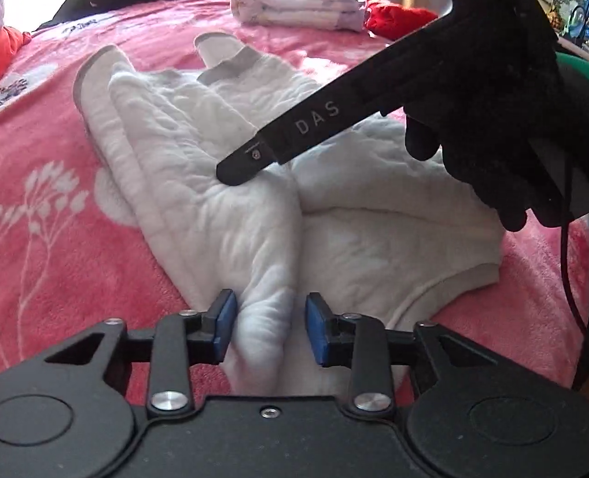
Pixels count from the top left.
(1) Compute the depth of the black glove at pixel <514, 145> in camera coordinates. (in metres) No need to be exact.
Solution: I'd estimate 0.12 metres.
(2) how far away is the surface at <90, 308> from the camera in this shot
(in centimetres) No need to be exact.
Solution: I'd estimate 15 centimetres.
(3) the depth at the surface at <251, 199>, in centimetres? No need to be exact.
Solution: 17 centimetres or so.
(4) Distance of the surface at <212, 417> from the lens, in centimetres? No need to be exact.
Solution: 6 centimetres.
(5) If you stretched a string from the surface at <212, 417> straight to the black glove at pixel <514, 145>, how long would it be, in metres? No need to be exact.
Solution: 0.15 metres or so.
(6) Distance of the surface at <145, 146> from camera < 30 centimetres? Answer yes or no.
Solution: yes
